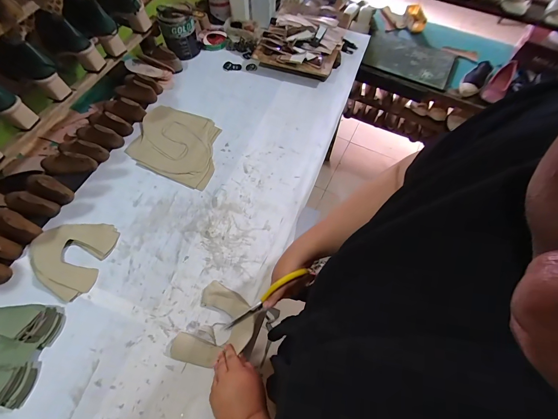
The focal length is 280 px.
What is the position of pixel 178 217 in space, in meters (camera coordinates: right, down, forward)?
(-0.250, 0.020, 0.702)

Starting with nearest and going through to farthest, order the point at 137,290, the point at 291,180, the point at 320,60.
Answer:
1. the point at 137,290
2. the point at 291,180
3. the point at 320,60

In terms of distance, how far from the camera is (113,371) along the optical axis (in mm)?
548

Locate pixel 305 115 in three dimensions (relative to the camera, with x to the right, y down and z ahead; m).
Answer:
(0.080, -0.286, 0.860)

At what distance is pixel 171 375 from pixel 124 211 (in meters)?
0.394

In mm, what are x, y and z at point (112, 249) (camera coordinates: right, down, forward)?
(-393, 94, 665)

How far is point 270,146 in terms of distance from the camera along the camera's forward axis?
81.2 cm

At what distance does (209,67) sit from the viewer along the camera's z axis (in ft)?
3.120

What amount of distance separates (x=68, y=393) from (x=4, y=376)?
0.114m

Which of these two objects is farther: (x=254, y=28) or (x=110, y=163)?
(x=254, y=28)

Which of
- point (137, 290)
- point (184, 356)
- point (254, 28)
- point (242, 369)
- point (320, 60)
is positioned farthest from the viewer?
point (254, 28)

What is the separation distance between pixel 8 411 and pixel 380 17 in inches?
69.64

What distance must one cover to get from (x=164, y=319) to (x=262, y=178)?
16.03 inches

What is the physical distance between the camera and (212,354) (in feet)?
1.845

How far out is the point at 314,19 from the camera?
989 millimetres

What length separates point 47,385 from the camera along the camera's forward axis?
538 mm

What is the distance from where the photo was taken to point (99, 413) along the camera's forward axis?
518mm

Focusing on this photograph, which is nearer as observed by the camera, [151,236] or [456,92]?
[151,236]

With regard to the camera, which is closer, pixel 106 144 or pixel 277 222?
pixel 277 222

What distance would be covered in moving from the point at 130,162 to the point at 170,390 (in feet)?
1.865

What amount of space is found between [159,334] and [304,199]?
0.446 m

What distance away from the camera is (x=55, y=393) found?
0.532m

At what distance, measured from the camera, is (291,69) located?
2.989 ft
